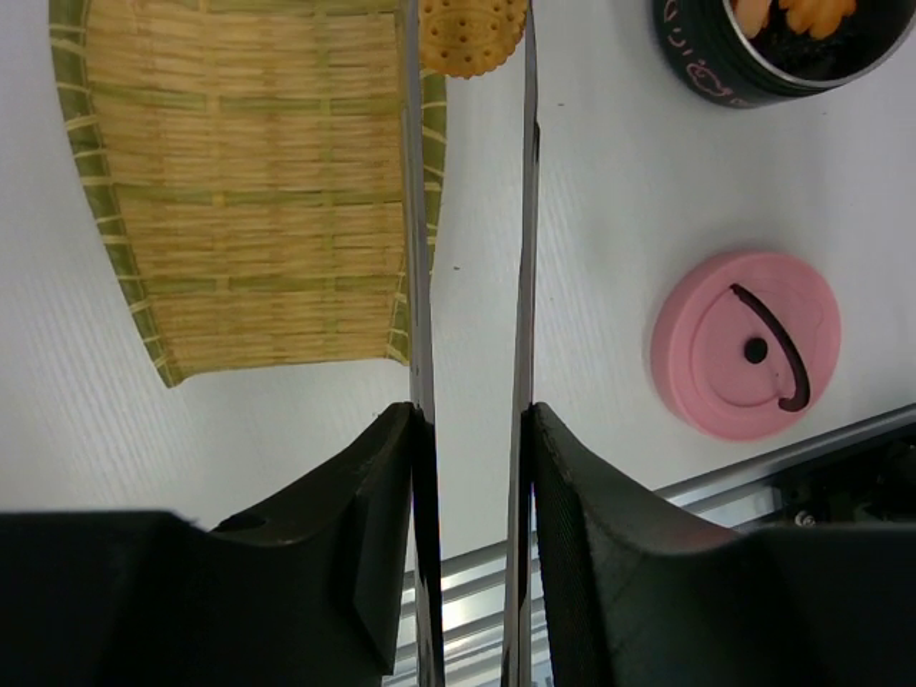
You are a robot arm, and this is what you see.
Determine whether the yellow woven tray @ [244, 186] is within 400 mm of the end-effector fingertips. Answer: yes
